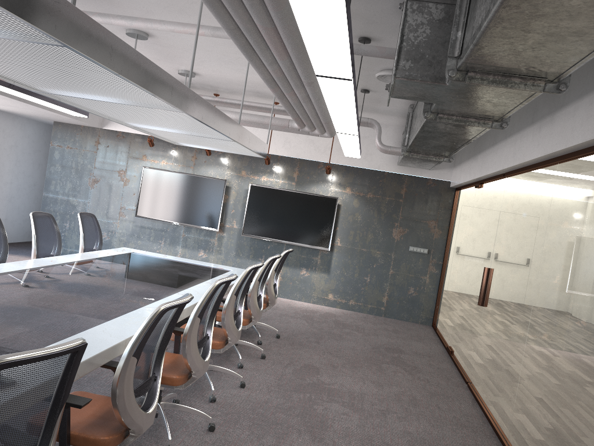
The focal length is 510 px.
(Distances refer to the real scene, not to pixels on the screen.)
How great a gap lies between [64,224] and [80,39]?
8116 millimetres

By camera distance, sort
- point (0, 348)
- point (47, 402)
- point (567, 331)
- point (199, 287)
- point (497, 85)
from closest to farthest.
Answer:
point (47, 402), point (0, 348), point (497, 85), point (567, 331), point (199, 287)

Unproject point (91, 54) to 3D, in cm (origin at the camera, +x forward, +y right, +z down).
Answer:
(266, -106, -87)

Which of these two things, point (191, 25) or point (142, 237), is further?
point (142, 237)

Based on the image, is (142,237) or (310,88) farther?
(142,237)

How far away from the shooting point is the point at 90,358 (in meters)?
2.71

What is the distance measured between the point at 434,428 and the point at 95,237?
482 centimetres

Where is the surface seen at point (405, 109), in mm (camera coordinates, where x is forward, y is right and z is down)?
(7557, 1598, -1666)

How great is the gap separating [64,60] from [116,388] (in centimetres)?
183

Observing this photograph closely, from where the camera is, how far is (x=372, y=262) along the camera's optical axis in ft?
29.9

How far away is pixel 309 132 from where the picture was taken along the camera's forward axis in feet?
24.9

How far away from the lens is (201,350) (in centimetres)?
370

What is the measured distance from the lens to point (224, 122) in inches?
201

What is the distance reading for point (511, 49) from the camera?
2614mm

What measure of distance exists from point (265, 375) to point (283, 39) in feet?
10.5

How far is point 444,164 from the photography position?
29.2 ft

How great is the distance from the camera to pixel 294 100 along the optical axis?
549 centimetres

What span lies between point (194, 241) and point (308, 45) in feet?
24.7

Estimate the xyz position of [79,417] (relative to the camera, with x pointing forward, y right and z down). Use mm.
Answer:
(2668, -1127, 1006)

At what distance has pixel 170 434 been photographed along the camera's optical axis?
335 cm

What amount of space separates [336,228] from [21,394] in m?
7.64

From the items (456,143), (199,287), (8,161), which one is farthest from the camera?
(8,161)

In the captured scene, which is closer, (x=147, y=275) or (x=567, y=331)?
(x=567, y=331)
